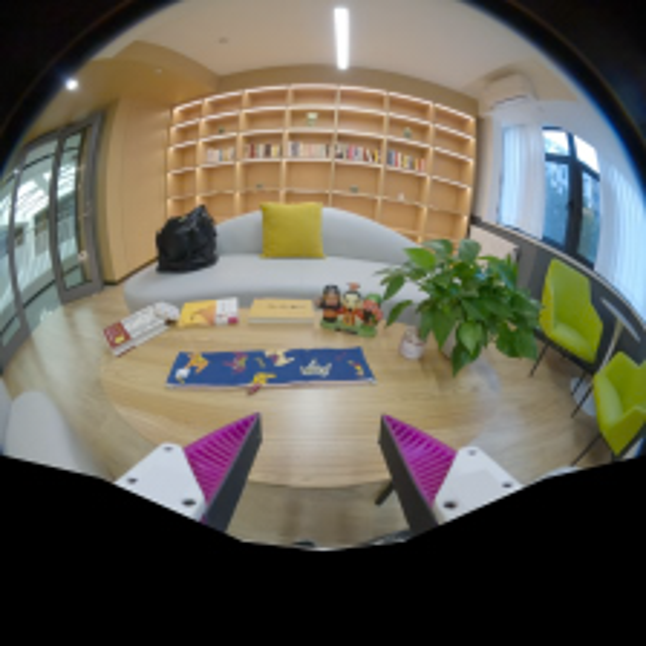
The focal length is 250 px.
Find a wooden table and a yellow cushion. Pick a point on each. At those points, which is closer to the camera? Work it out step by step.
Wooden table: at (304, 428), depth ≈ 45.6 cm
Yellow cushion: at (292, 229), depth ≈ 152.0 cm
Comparison: 45.6 < 152.0
Answer: wooden table
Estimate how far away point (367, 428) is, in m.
0.465
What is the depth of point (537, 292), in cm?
174.7
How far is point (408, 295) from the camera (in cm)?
115.2
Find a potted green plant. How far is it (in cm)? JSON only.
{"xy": [462, 295], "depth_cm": 49.4}
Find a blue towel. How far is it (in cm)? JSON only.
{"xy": [269, 367], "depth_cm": 59.1}
